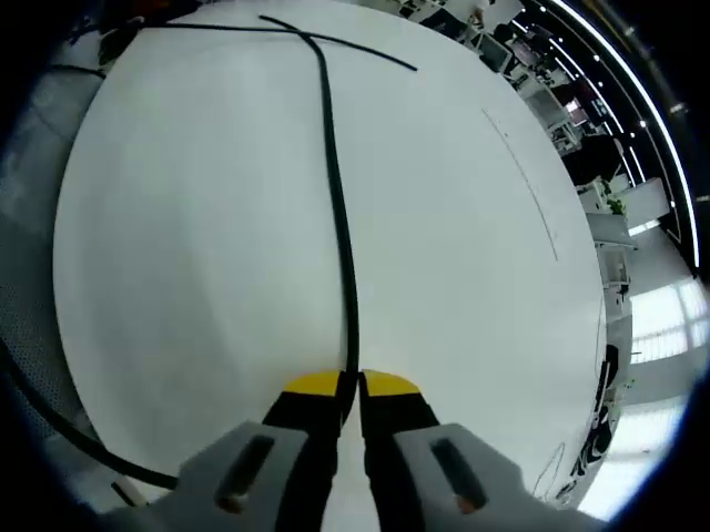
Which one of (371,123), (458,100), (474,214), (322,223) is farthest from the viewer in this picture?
(458,100)

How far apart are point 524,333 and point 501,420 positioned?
9.9 cm

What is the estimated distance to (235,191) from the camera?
0.417ft

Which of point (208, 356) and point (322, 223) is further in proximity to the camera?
point (322, 223)

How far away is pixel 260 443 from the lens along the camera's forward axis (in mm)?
50

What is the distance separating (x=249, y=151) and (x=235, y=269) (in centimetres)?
8.3

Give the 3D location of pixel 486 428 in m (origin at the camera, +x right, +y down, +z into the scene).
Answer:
(0.128, 0.155, 0.159)

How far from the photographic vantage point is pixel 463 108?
265mm

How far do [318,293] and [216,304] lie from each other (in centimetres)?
5.9

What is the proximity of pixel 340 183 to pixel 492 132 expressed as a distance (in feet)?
1.013

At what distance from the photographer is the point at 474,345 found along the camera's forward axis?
169 millimetres

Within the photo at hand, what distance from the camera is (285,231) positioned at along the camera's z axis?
0.134 metres

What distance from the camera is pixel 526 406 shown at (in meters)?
0.187

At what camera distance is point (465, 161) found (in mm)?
221

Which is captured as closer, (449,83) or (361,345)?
(361,345)

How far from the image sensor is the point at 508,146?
0.294 meters

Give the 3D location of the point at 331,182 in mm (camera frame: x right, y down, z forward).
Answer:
(-16, -58, 152)

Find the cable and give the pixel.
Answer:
(335, 212)
